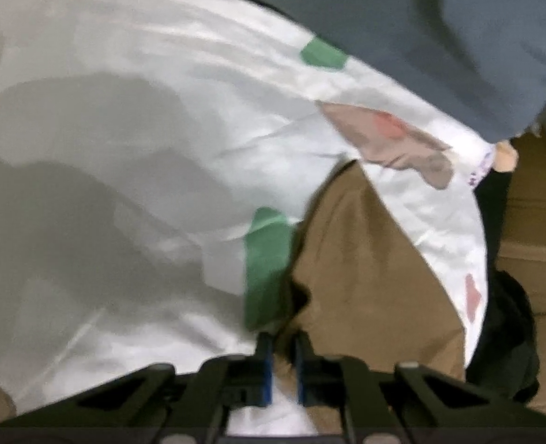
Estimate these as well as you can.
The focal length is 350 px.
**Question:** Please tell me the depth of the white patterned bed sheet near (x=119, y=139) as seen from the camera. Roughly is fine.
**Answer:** 6 inches

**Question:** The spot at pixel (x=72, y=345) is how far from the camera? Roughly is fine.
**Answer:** 4 inches

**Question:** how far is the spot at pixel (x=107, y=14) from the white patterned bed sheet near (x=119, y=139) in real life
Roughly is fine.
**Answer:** 3 inches

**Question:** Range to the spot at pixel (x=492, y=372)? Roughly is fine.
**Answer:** 16 inches

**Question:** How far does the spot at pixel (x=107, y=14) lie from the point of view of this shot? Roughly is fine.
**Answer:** 6 inches

